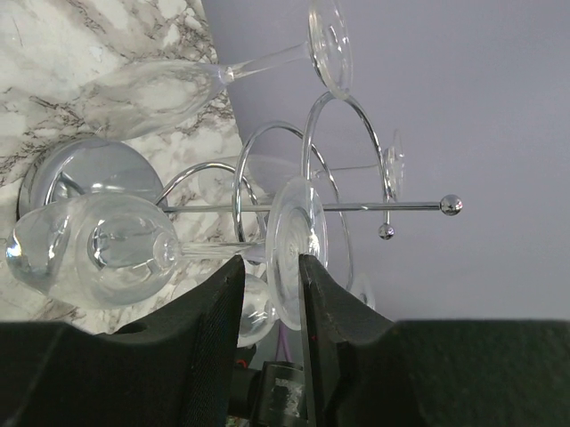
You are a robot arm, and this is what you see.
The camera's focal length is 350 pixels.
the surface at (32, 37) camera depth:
28.0cm.
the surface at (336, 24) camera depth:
22.4cm.
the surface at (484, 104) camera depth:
46.9cm.
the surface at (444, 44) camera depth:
45.4cm.
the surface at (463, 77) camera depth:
46.3cm.
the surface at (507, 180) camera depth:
50.5cm.
